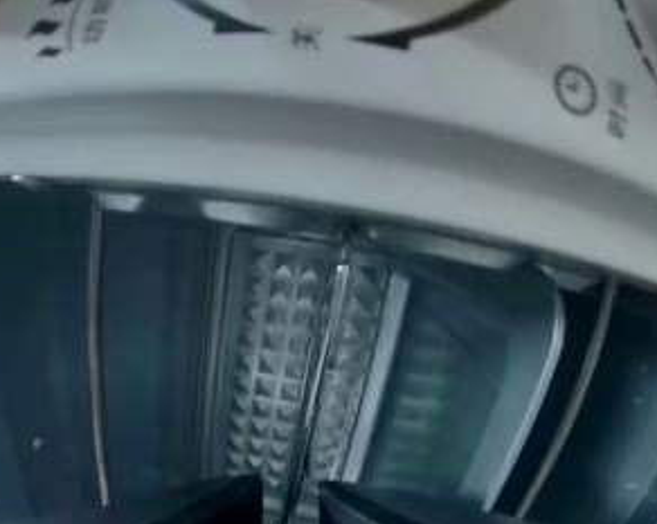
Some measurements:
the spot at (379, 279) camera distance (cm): 28.5
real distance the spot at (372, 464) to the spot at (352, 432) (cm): 3.6
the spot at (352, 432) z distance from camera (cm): 29.4
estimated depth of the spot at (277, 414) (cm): 29.5
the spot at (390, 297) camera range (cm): 27.8
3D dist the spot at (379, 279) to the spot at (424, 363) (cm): 7.8
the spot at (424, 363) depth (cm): 26.6
